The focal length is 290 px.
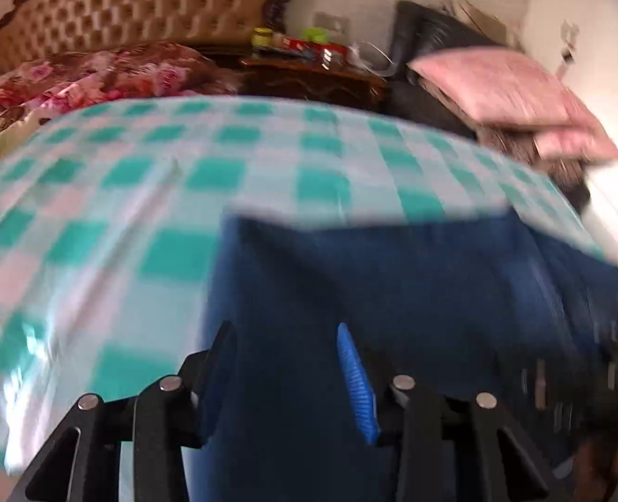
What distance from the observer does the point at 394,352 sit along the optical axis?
163 millimetres

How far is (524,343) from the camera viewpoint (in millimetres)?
178

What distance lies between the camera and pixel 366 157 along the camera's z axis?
36.2 centimetres

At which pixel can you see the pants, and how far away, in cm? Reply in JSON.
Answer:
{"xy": [406, 287], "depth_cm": 20.1}

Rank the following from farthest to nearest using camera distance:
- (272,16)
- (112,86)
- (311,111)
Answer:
(272,16), (112,86), (311,111)

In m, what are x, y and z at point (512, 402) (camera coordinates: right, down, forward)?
(0.146, 0.104, 0.143)

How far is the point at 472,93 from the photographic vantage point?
64.4 centimetres

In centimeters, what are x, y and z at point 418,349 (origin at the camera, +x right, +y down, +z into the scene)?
(7.1, 6.2, 16.7)

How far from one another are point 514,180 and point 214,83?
1033 mm

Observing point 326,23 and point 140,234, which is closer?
point 140,234

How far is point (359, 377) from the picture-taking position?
83 mm

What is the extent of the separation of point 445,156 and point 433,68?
2.193 ft

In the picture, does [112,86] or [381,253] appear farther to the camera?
[112,86]

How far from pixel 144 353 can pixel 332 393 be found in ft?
0.377

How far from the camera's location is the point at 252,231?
192 mm

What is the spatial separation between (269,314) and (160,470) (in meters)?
0.126

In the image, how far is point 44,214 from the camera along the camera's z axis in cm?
20.9

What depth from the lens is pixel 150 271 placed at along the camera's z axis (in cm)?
19.1
